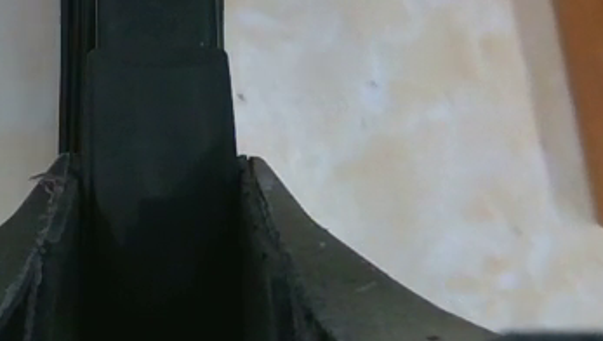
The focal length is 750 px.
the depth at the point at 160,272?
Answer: roughly 4.9 inches
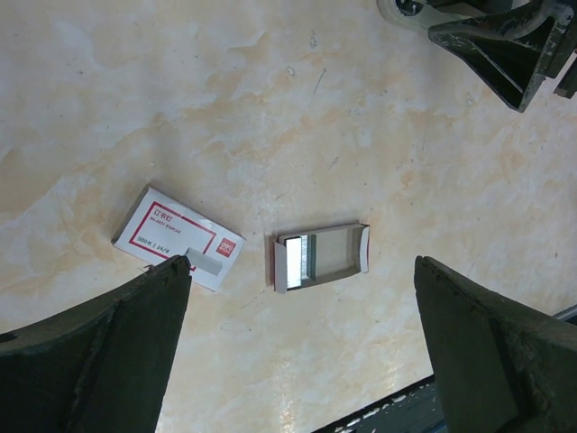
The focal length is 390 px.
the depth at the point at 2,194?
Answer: roughly 7.7 inches
